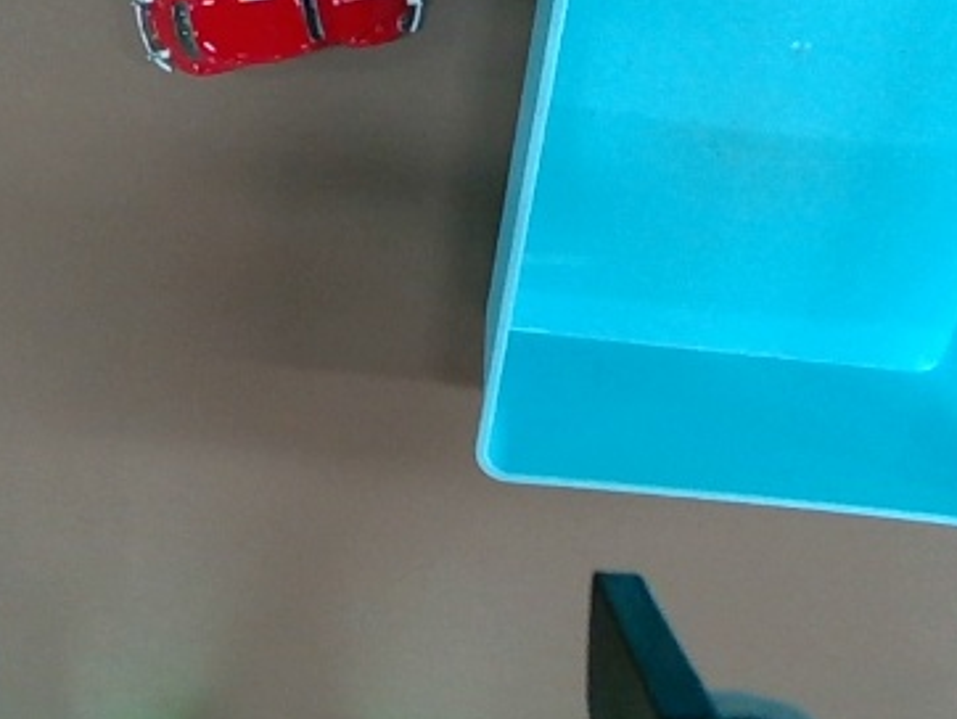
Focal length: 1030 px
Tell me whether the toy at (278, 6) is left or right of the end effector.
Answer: Pretty sure it's left.
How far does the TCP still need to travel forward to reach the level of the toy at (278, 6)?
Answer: About 25.2 centimetres.
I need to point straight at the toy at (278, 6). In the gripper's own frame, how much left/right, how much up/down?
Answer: Move 2.1 centimetres left and 11.7 centimetres up.
